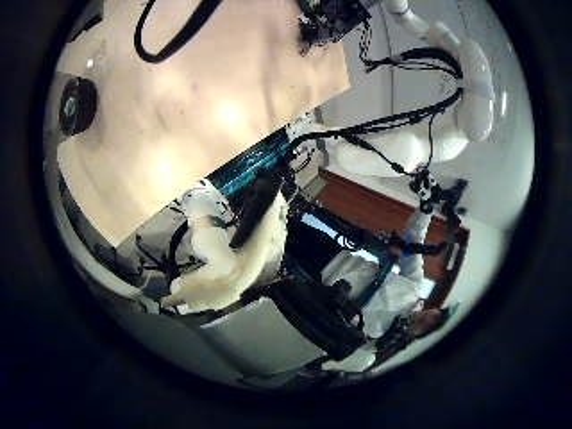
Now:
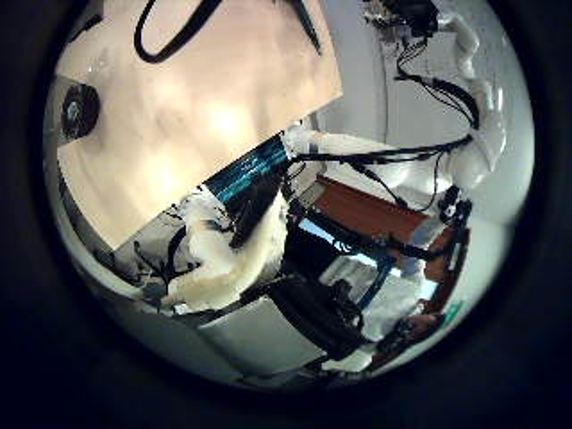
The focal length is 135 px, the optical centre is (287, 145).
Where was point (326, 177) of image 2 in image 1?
[328, 172]
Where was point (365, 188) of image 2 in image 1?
[366, 182]
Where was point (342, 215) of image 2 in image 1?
[344, 210]
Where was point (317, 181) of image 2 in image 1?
[319, 175]
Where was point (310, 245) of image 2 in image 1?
[311, 242]
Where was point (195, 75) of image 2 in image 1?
[197, 66]
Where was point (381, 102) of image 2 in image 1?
[386, 97]
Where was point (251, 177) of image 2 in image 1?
[255, 171]
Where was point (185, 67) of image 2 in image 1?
[186, 57]
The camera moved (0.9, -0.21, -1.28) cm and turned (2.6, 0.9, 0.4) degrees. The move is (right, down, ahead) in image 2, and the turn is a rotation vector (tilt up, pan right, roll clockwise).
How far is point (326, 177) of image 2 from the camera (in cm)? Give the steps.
Same point in image 1: (328, 172)
Lens distortion: small
With the camera's turn undone = (328, 172) rotated by (-2.6, -0.9, -0.4) degrees = (326, 178)
Shift in y = 178 - 177 = 1 px, too small to triangulate
Depth by eye ~ 183.7 cm
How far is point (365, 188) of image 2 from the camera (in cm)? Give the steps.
Same point in image 1: (366, 182)
Lens distortion: too large to triangulate
Depth by eye ~ 143.9 cm
